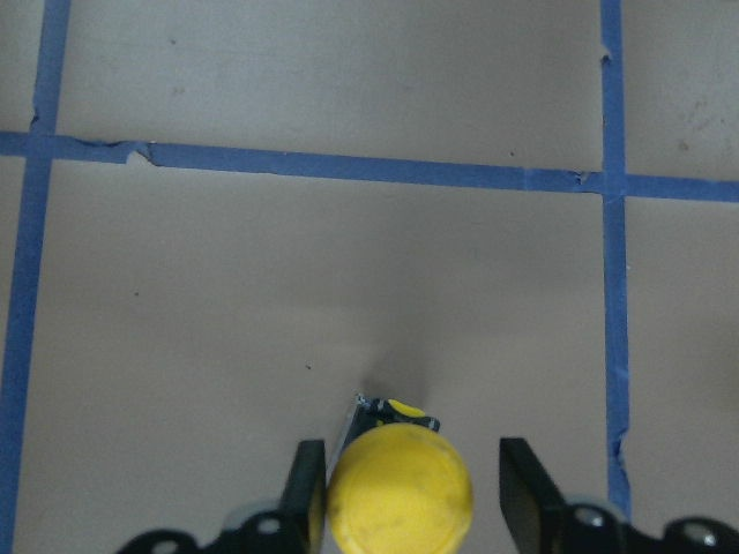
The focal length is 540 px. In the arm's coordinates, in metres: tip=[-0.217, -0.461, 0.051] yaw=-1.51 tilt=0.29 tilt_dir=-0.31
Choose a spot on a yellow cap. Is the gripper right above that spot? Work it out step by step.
Yellow cap: at (401, 485)
Going straight down, the gripper lands at: (411, 470)
Offset right in the picture ≈ -0.006 m
Offset up in the picture ≈ -0.001 m
Picture right, in the arm's axes = (cos(yaw), sin(yaw)) = (cos(-1.51), sin(-1.51)) = (0.061, -0.998)
Picture up, in the arm's axes = (-sin(yaw), cos(yaw)) = (0.998, 0.061)
Move = offset right · picture right + offset up · picture up = -0.006 · (0.061, -0.998) + (-0.001) · (0.998, 0.061) = (-0.001, 0.006) m
Goal = tip + move = (-0.217, -0.461) + (-0.001, 0.006) = (-0.218, -0.455) m
Distance to move = √((-0.001)² + 0.006²) = 0.006 m
Lined up (within 0.02 m)? 0.006 < 0.02, so yes
